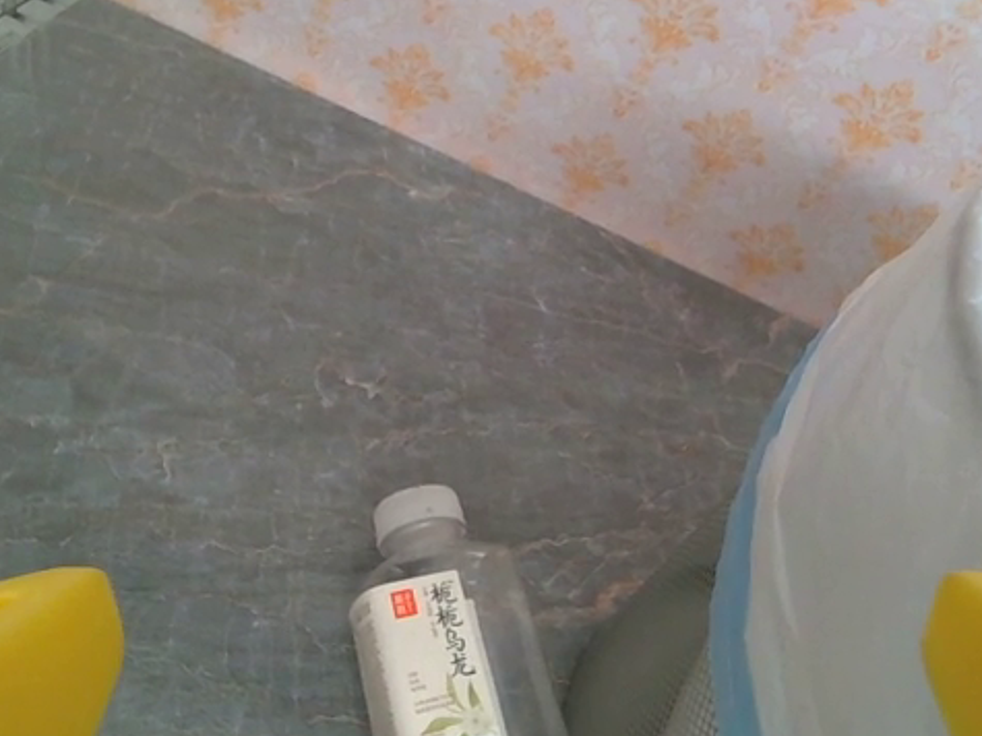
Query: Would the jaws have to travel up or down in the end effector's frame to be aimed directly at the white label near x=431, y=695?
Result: Down.
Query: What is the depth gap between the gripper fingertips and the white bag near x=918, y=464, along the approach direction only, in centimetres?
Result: 7 cm.
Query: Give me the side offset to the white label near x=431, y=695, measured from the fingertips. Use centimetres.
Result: Left by 3 cm.
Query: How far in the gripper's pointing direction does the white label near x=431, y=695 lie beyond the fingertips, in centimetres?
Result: 14 cm.
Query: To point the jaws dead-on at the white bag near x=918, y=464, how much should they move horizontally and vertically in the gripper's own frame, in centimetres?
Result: Right by 9 cm and down by 3 cm.
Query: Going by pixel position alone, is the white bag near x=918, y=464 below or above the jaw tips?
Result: Above.
